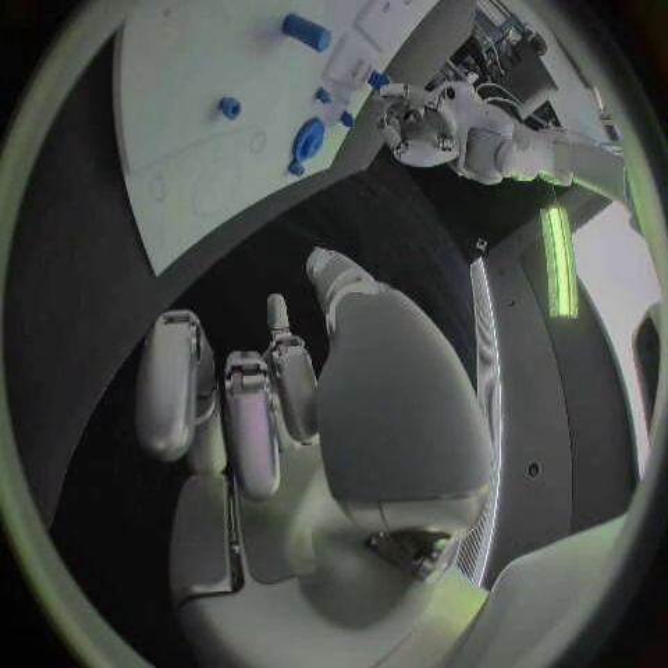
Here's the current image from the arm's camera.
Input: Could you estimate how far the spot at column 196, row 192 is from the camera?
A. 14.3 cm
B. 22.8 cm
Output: A. 14.3 cm
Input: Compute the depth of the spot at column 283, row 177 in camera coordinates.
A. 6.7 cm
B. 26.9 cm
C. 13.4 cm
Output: B. 26.9 cm
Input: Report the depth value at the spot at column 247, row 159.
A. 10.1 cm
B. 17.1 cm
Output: B. 17.1 cm
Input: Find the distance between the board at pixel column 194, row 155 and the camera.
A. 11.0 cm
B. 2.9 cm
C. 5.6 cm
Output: A. 11.0 cm
